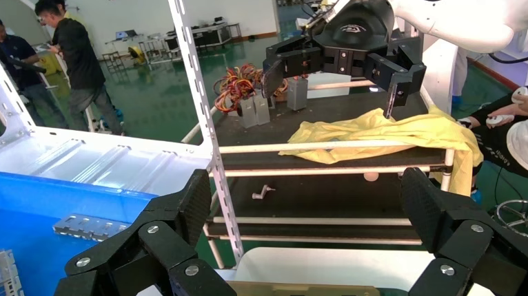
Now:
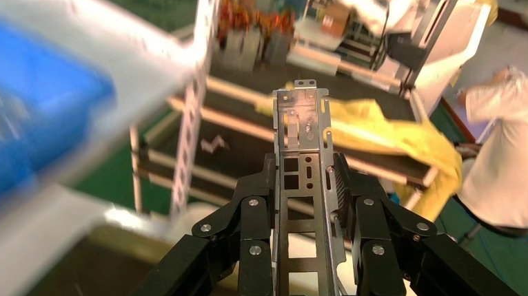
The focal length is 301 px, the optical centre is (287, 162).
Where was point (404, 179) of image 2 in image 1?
[426, 167]
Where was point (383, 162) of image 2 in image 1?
[401, 159]
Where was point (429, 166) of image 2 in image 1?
[444, 148]
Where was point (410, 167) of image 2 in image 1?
[428, 155]
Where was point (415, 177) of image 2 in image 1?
[436, 163]
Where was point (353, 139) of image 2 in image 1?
[366, 150]
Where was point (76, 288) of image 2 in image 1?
out of view
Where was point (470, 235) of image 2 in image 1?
out of view
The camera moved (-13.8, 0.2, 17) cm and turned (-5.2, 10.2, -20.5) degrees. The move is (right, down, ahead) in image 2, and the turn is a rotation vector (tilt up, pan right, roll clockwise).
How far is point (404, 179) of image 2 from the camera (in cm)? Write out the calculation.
In image 1: (426, 167)
Lens distortion: small
Corrected for the turn = (426, 167) rotated by (5.2, -10.2, 20.5) degrees = (361, 177)
Shift in x = 361 - 404 = -43 px
Pixels from centre = 361 - 287 = 74 px
Depth = (focal length * move right - pixels from centre * move ahead) / shift = (301 * (-13.8) - 74 * 17) / (-43) = (-4153.8 - 1258) / (-43) = -5411.8 / (-43) = 125.9 cm
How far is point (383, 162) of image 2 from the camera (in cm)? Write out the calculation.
In image 1: (401, 159)
Lens distortion: small
Corrected for the turn = (401, 159) rotated by (5.2, -10.2, 20.5) degrees = (343, 162)
Shift in x = 343 - 383 = -40 px
Pixels from centre = 343 - 287 = 56 px
Depth = (focal length * move right - pixels from centre * move ahead) / shift = (301 * (-13.8) - 56 * 17) / (-40) = (-4153.8 - 952) / (-40) = -5105.8 / (-40) = 127.6 cm
